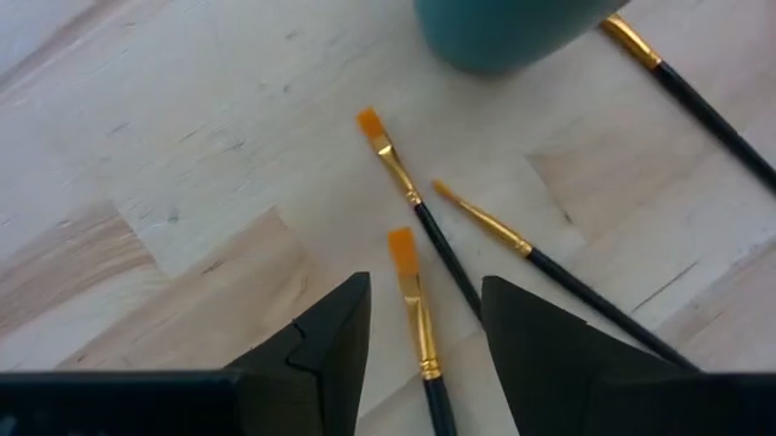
To centre the thin paintbrush at (615, 26) in the next shot, should the wrist yaw right or left? Answer: Right.
Is a right pan the correct fix for the thin paintbrush at (615, 26) being off-centre? Answer: Yes.
